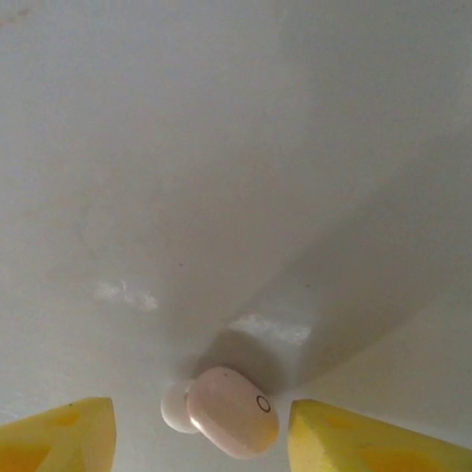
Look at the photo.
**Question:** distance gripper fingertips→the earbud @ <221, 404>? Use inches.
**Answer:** Around 0.2 inches.

